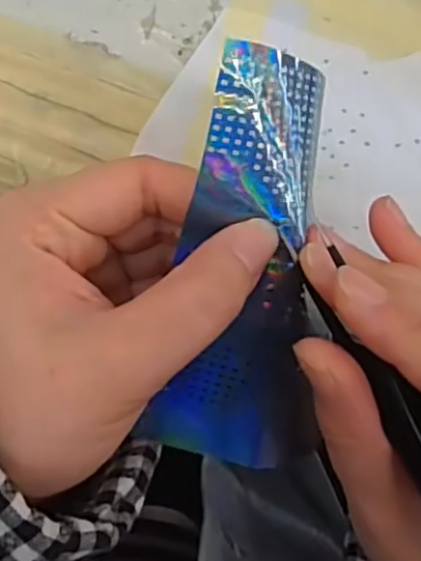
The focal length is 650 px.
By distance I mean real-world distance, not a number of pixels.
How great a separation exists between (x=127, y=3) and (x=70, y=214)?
0.332ft

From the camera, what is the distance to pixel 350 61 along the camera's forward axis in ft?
0.814

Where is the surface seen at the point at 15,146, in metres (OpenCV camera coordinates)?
(-0.069, -0.048, 0.223)

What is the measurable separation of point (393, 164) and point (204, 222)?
0.106m

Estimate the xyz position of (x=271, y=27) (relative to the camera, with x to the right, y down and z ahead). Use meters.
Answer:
(0.024, -0.097, 0.241)

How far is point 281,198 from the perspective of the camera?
0.609ft

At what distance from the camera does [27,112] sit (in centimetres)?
22.2

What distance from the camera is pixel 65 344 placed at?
170 mm

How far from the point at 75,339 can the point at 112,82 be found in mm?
107

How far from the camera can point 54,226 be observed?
0.179 meters

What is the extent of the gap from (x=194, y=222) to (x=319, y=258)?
0.035m

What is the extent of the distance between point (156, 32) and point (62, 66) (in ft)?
0.126

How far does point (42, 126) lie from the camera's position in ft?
0.737

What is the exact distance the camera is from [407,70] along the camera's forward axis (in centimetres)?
25.1

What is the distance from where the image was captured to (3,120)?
0.221 m

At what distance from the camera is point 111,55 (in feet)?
0.764

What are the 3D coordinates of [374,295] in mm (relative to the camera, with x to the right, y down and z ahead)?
(39, 3, 168)

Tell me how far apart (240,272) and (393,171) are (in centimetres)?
10.8
